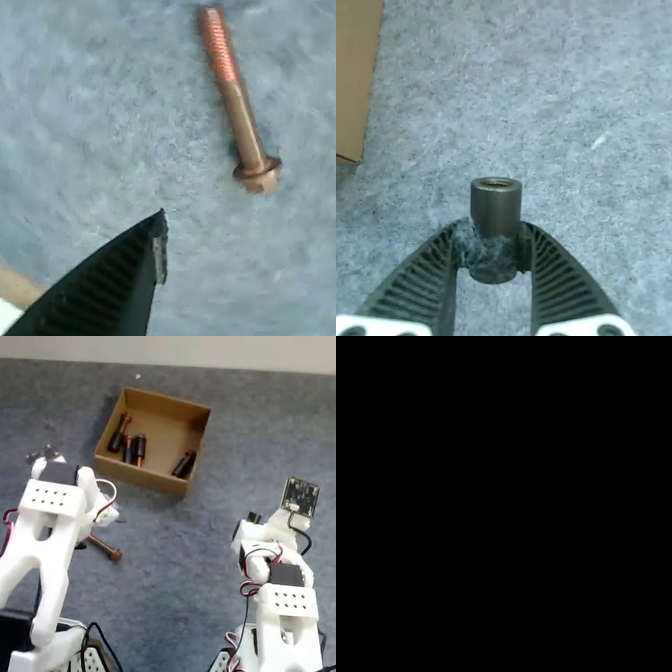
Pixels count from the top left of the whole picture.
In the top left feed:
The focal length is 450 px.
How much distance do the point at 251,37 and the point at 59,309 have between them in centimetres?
11.8

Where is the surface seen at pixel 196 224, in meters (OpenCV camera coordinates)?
(0.013, 0.026, 0.206)

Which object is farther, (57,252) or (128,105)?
(57,252)

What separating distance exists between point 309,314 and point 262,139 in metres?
0.099

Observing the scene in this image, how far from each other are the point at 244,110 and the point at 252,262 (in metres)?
0.077

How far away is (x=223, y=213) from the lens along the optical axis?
0.202m

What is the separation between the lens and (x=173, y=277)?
8.75 inches

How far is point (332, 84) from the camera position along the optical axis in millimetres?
169

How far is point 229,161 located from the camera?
0.189 metres

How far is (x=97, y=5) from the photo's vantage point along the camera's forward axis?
0.550 ft

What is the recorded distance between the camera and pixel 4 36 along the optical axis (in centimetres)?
17.8

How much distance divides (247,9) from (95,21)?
0.057m

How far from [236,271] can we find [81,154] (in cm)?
9.2

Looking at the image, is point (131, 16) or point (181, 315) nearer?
point (131, 16)

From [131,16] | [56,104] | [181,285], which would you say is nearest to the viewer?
[131,16]

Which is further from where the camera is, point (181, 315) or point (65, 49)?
point (181, 315)

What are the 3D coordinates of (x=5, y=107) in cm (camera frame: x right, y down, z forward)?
(-6.8, -2.5, 19.2)

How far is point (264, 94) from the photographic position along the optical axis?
6.84 inches

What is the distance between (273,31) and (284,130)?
4.0 centimetres

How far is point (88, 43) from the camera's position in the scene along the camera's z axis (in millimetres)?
175

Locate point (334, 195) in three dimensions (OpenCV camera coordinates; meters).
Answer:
(0.072, 0.012, 0.190)

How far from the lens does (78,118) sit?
190mm

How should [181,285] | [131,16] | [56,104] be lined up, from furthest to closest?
[181,285] → [56,104] → [131,16]
